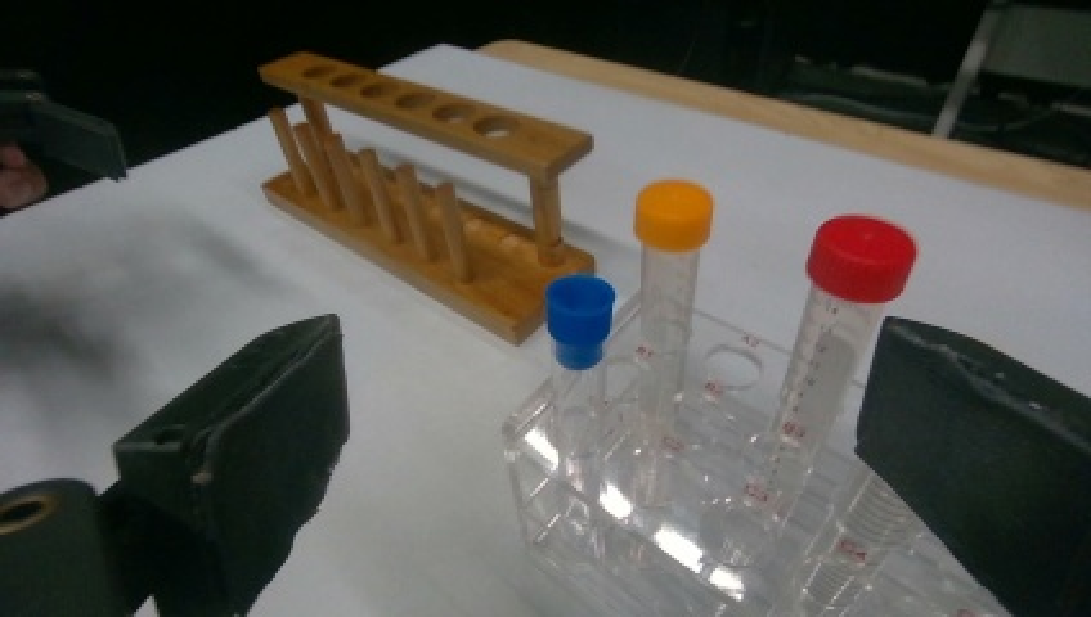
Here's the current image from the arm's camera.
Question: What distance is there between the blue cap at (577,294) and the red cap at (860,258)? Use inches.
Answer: The distance is about 2.4 in.

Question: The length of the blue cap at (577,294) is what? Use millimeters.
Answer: About 22 mm, I think.

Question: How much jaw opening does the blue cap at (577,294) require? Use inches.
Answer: That'd be about 0.6 in.

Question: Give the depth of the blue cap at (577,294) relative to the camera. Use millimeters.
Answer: Its depth is about 132 mm.

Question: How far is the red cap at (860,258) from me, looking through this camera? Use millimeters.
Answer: I'd say 119 mm.

